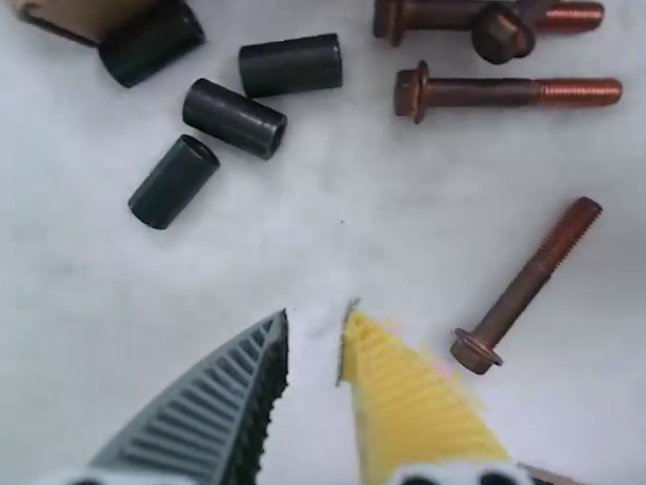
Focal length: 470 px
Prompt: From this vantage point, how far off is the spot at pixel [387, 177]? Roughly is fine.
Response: about 18 cm

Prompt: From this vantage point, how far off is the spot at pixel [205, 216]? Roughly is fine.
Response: about 19 cm

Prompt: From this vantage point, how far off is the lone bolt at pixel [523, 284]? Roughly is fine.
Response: about 17 cm

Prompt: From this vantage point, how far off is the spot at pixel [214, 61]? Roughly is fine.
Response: about 18 cm

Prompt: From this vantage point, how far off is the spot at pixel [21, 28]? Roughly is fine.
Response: about 19 cm

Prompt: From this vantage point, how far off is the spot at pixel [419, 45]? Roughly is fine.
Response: about 17 cm

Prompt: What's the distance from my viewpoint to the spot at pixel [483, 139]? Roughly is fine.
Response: about 17 cm

